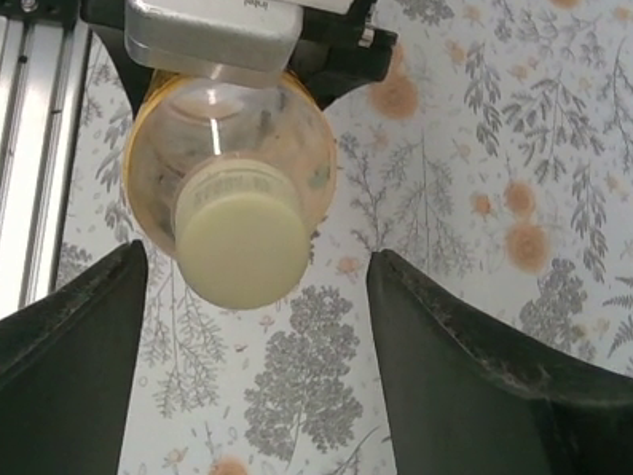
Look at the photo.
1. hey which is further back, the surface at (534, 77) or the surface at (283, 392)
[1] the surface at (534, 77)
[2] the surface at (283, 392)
1
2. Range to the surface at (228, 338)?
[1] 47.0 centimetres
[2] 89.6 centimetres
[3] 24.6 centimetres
1
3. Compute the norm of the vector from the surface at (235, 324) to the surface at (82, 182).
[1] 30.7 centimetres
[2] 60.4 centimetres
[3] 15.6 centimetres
3
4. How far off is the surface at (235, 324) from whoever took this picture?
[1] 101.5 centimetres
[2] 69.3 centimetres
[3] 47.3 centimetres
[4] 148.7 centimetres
3
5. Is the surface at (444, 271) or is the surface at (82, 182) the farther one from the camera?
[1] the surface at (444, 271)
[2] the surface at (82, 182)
1
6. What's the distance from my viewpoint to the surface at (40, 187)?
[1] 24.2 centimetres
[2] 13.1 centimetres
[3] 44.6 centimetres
3
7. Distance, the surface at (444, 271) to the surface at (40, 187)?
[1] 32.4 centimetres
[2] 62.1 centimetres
1
